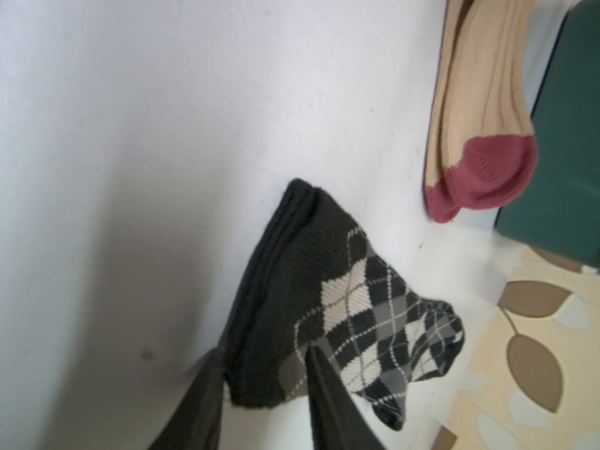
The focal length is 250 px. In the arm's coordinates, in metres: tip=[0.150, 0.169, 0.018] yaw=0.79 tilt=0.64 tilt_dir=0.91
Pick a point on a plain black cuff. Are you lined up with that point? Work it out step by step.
Plain black cuff: at (266, 362)
Where the gripper would land, going straight down: (256, 355)
Gap right in the picture ≈ 0.004 m
Gap up in the picture ≈ -0.006 m
Picture right, in the arm's axes = (cos(yaw), sin(yaw)) = (cos(0.79), sin(0.79)) = (0.704, 0.710)
Picture up, in the arm's axes = (-sin(yaw), cos(yaw)) = (-0.710, 0.704)
Move = gap right * picture right + gap up * picture up = 0.004 * (0.704, 0.710) + (-0.006) * (-0.710, 0.704) = (0.007, -0.001) m
Goal = tip + move = (0.150, 0.169) + (0.007, -0.001) = (0.157, 0.168) m
Length of the move = sqrt(0.007^2 + (-0.001)^2) = 0.007 m
Lined up (within 0.02 m)? 0.007 < 0.02, so yes
